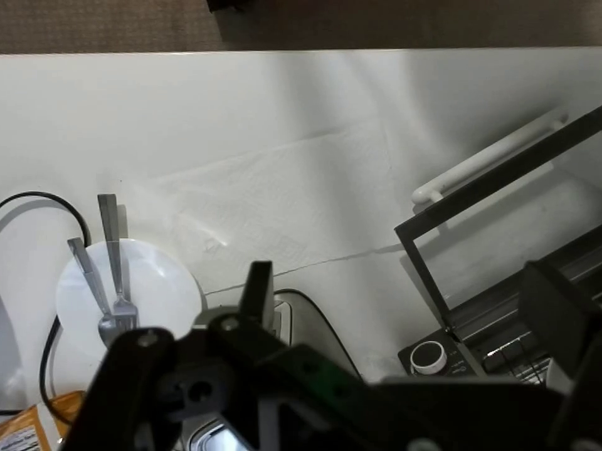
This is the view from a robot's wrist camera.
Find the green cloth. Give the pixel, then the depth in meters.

I can't spot any green cloth.

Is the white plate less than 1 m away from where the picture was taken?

Yes.

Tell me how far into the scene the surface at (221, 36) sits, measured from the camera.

1.138 m.

